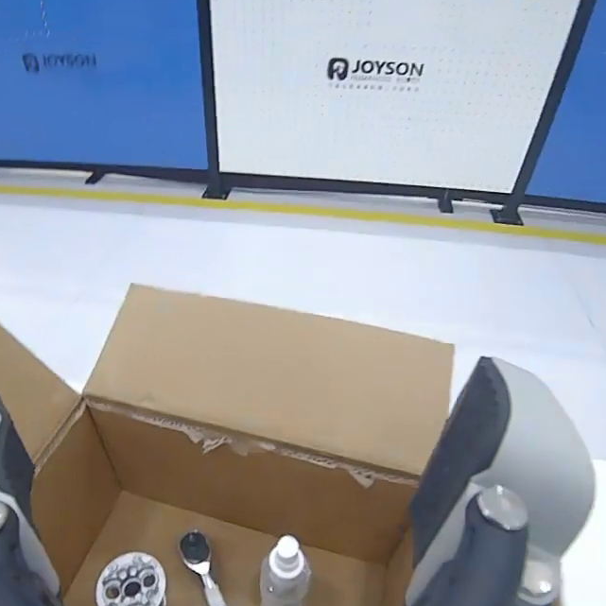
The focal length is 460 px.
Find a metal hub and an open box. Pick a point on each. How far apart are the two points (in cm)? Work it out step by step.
Metal hub: pixel (128, 590), depth: about 38.1 cm
Open box: pixel (269, 497), depth: about 41.1 cm
Offset in the image plane: about 13.6 cm
Depth offset = 41.1 - 38.1 = 3.0 cm
Distance = sqrt(offset in the image plane^2 + depth offset^2) = sqrt(13.6^2 + 3.0^2) = 13.9 cm
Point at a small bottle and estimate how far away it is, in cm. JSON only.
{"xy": [285, 581], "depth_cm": 34.0}
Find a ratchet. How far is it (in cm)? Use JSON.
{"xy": [213, 590], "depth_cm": 40.7}
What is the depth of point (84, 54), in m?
1.943
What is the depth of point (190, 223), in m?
2.083
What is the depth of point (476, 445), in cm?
8.5
